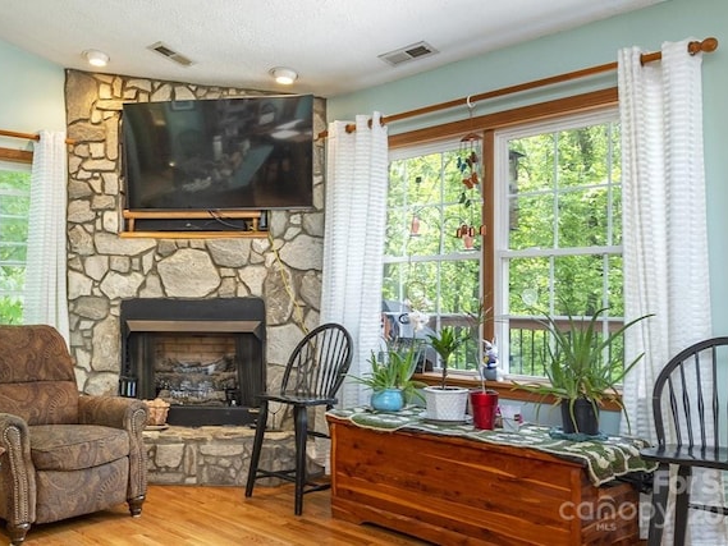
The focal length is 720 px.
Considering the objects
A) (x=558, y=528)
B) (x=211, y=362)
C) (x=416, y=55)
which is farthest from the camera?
(x=211, y=362)

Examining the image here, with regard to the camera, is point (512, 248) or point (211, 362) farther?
point (211, 362)

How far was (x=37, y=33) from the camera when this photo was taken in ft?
14.4

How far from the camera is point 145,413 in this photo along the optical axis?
12.8 ft

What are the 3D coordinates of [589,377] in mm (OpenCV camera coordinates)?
(961, 448, 3045)

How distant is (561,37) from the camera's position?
3.69 metres

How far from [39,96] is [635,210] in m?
3.84

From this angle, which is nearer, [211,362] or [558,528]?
[558,528]

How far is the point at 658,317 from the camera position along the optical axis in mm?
3106

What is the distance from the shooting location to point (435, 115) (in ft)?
14.1

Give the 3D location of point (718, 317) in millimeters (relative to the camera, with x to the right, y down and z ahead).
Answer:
(1538, 194, 3088)

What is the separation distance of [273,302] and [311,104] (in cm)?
133

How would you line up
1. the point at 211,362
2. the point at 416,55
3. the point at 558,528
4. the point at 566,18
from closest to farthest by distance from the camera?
the point at 558,528, the point at 566,18, the point at 416,55, the point at 211,362

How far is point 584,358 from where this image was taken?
305 cm

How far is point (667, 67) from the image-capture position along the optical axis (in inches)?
124

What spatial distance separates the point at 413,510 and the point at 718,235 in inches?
73.1

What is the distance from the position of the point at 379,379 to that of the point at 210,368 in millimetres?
1641

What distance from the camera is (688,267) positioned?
3.06 meters

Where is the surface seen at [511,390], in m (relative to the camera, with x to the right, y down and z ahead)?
(0.78, 0.62, 3.77)

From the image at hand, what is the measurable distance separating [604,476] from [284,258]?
2676 millimetres

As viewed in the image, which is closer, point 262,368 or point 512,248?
point 512,248

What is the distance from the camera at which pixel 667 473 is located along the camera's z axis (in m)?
2.91

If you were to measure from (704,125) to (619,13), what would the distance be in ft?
2.38
